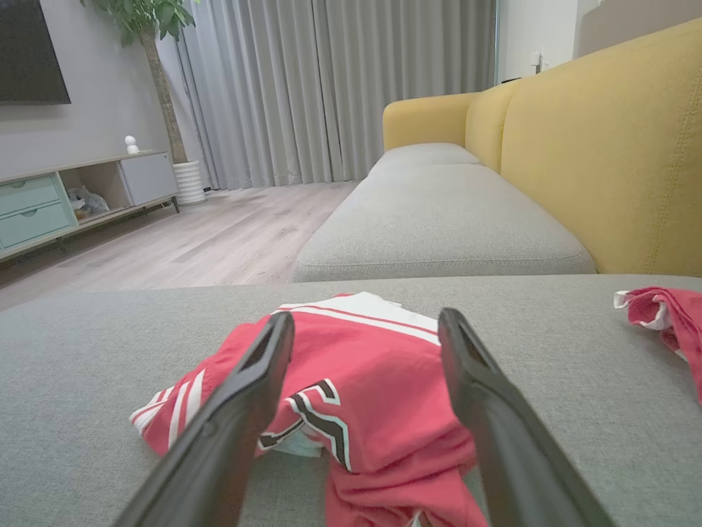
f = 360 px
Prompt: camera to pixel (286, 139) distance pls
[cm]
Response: 369.8 cm.

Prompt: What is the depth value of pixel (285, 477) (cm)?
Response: 19.9 cm.

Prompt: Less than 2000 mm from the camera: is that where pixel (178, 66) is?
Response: No.

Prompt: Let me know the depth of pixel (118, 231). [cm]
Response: 262.1 cm.

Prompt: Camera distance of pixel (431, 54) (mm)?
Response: 3227 mm.

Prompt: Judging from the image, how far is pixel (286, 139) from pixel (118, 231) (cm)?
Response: 179.1 cm.

